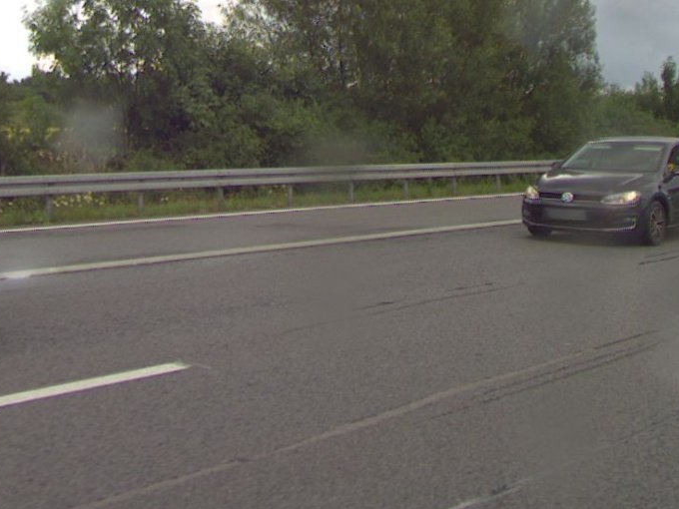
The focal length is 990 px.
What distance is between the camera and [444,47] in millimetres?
28350

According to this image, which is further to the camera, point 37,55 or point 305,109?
point 305,109

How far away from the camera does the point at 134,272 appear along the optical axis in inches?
393

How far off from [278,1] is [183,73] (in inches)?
238

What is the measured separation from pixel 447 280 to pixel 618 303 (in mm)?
1636

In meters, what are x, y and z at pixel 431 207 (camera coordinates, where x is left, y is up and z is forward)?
(-1.67, 0.88, 19.44)

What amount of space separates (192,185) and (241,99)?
24.0ft

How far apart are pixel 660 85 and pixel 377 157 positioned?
23726 mm

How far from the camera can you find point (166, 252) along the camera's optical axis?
39.0ft

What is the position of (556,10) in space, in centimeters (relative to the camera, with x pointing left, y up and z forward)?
(-682, 754, 3311)

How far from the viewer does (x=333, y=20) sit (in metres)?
28.5

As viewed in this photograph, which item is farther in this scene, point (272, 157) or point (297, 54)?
point (297, 54)

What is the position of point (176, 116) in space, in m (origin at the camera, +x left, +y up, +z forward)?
(4.12, 3.35, 24.97)

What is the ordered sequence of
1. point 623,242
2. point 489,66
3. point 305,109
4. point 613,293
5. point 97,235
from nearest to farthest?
point 613,293
point 97,235
point 623,242
point 305,109
point 489,66

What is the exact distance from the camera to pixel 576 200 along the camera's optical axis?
47.6ft

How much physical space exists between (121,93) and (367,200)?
6.39 meters

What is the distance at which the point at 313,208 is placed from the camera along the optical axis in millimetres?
18489

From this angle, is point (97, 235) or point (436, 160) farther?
point (436, 160)

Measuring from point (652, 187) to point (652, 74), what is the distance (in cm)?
3346

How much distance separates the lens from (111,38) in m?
22.1

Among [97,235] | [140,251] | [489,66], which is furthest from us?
[489,66]

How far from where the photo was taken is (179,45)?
2285 centimetres

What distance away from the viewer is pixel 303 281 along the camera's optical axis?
9.86 meters
